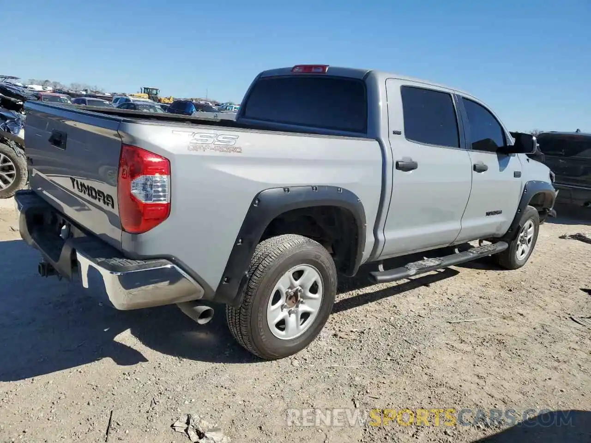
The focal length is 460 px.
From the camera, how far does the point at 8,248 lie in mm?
4879

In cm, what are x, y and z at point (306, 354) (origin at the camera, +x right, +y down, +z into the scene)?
(8, 94, 328)

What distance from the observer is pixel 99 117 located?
2.52 metres

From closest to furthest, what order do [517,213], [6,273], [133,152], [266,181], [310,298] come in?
[133,152] < [266,181] < [310,298] < [6,273] < [517,213]

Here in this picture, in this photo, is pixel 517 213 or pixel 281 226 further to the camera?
pixel 517 213

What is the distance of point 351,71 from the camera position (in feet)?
12.2

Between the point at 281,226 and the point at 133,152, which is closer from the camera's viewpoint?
the point at 133,152

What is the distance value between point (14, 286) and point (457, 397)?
3.58m

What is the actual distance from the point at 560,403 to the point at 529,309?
164 cm

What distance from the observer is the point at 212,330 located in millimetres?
3494

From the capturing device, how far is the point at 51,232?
129 inches

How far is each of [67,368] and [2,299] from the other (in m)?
1.25

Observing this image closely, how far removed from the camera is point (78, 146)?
2.69 metres

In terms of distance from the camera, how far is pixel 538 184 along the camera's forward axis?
18.0 ft

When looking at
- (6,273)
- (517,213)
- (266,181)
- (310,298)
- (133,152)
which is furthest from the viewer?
(517,213)

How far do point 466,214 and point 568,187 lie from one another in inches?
232

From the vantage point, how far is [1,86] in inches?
302

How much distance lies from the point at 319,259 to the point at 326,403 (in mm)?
906

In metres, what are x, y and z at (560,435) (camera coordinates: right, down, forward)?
(1.50, 1.21, 2.63)

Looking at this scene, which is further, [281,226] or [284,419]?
[281,226]

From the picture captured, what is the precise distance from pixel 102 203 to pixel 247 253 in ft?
2.76

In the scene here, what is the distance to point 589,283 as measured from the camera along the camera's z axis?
17.5 ft

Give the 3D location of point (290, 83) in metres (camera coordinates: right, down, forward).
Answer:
(-0.05, -1.26, 4.23)
